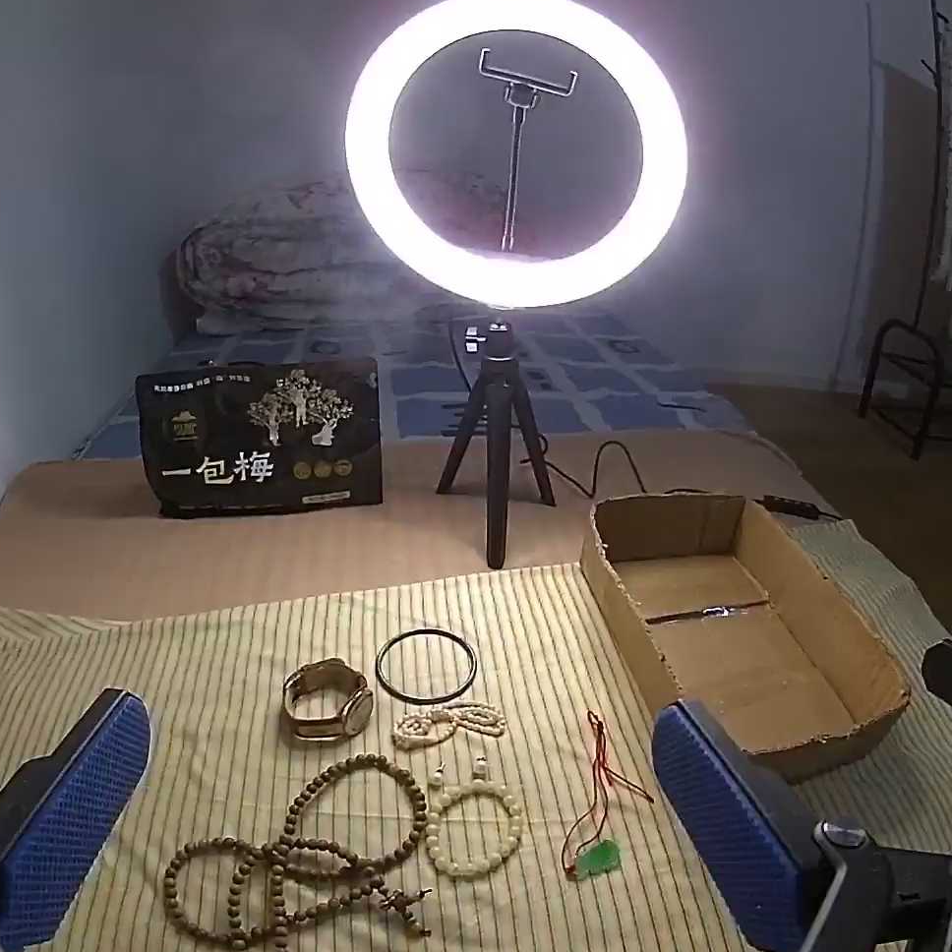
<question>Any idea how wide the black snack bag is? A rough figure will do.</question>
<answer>6 in.</answer>
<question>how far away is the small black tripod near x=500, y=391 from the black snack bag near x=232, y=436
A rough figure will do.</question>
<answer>10 in.</answer>
